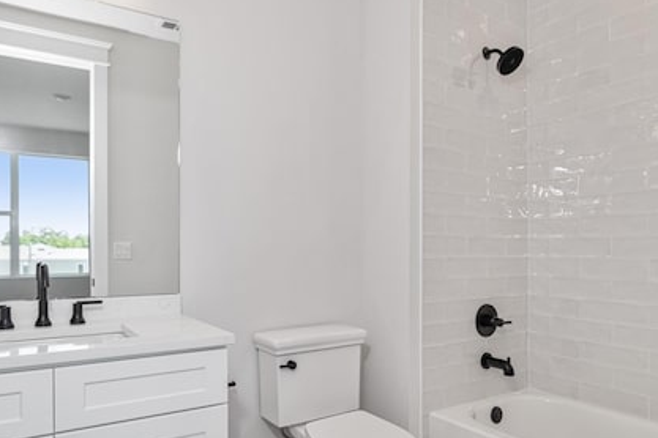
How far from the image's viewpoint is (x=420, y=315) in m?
2.22

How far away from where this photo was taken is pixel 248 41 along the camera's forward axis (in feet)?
7.29

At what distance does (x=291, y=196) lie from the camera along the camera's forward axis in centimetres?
230

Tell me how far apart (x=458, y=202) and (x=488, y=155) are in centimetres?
32

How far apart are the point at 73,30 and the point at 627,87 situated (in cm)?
225

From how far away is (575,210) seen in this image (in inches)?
96.8

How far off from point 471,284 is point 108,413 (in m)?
1.66

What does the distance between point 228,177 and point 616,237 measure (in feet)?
5.63

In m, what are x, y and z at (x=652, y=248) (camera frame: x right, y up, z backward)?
(1.35, -0.13, -2.16)

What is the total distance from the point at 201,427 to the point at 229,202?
37.4 inches

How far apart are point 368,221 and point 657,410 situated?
1460 millimetres

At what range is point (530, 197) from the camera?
2.66m

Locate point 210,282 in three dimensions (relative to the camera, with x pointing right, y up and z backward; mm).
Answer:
(-482, -262, -2065)

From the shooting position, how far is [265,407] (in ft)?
6.84

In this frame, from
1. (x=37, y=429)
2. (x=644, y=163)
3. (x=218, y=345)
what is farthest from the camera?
(x=644, y=163)

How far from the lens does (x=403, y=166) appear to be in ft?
7.55

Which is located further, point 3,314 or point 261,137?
point 261,137

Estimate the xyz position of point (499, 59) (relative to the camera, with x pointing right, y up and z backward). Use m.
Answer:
(0.82, 0.77, -2.54)

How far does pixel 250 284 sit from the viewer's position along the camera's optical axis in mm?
2162

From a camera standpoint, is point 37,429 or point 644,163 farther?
point 644,163

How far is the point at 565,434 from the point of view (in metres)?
2.29

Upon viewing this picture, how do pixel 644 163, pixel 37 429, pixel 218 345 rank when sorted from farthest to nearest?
1. pixel 644 163
2. pixel 218 345
3. pixel 37 429

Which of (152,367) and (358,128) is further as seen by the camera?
(358,128)
